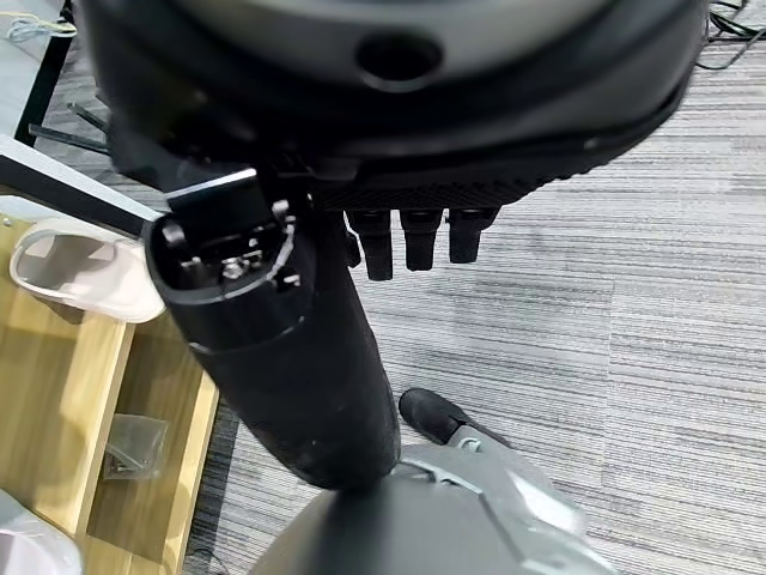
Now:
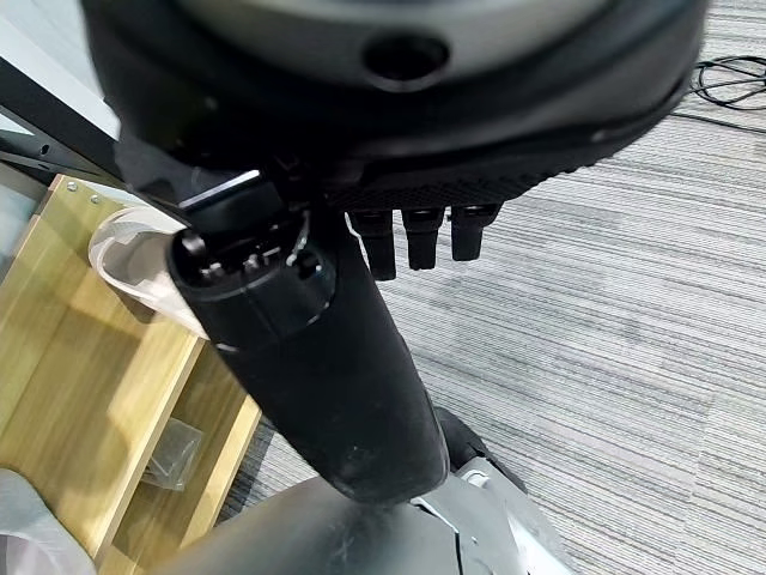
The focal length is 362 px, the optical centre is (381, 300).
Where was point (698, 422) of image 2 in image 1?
[601, 309]
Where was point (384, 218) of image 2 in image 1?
on the gripper
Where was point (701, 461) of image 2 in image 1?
[609, 342]
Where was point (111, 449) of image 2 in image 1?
[69, 443]
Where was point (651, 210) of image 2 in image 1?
hidden
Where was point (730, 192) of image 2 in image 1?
hidden
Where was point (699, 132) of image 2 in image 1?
hidden
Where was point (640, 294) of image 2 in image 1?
[538, 209]
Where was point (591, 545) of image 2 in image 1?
[529, 435]
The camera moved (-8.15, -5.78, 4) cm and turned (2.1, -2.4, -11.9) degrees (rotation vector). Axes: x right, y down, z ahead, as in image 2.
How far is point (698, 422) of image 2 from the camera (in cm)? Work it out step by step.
In image 1: (601, 309)
Lens distortion: small
Corrected for the turn = (601, 309) rotated by (-2.1, 2.4, 11.9) degrees = (615, 371)
Shift in x = 615 − 698 = -83 px
Pixels from centre = 615 − 381 = 234 px
Depth = (focal length × move right − pixels from centre × move ahead) / shift = (362 × (-8.15) − 234 × 4) / (-83) = (-2950.3 − 936) / (-83) = -3886.3 / (-83) = 46.8 cm
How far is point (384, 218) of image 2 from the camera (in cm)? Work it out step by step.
In image 1: it moves with the camera, so can't triangulate
Estimated depth ≈ 9.7 cm
